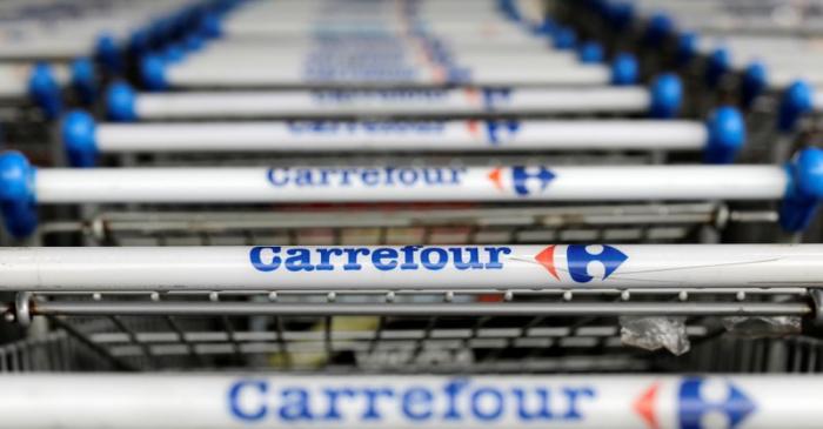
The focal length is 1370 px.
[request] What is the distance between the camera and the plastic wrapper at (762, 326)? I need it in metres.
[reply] 0.902 m.
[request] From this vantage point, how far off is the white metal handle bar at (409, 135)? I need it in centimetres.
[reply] 109.7 cm.
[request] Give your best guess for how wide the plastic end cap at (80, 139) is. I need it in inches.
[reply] 1.0 in.
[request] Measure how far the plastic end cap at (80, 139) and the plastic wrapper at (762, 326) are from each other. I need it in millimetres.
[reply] 533 mm.
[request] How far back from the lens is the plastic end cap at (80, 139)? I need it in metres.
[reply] 1.068 m.
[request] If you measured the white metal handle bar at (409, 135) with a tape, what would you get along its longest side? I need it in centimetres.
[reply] 54.2 cm.
